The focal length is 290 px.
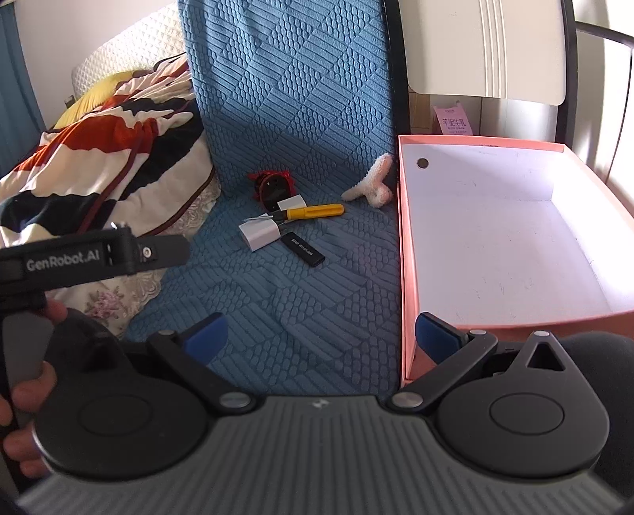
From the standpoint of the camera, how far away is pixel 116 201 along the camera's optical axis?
13.70 inches

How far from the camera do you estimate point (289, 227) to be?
0.477m

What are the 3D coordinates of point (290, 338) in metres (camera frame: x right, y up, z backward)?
(-0.035, -0.107, -0.317)

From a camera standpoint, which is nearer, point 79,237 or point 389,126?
point 79,237

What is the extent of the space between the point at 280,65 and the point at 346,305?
0.383 metres

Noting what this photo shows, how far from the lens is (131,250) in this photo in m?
0.101

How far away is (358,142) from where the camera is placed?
470mm

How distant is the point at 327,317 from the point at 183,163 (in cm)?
36.8

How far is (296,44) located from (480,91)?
301mm

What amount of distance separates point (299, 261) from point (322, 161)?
202 millimetres

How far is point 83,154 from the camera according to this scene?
0.366 m

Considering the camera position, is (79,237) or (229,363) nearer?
(79,237)

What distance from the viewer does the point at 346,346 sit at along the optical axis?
299 mm

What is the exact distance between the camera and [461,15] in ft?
0.979

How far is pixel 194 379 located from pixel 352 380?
239 mm

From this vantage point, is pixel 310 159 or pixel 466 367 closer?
pixel 466 367

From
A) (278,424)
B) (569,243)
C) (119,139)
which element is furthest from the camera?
(119,139)

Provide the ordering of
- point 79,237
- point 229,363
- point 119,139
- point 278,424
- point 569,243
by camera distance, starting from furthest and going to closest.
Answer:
point 119,139 > point 569,243 > point 229,363 > point 79,237 > point 278,424

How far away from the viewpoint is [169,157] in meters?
0.454

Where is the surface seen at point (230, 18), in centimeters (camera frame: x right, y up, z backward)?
(-15.4, 37.8, -36.9)

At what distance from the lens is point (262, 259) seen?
42.8 centimetres

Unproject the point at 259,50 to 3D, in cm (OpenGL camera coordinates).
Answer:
(-10.2, 31.6, -40.0)

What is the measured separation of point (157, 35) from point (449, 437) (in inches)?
72.25
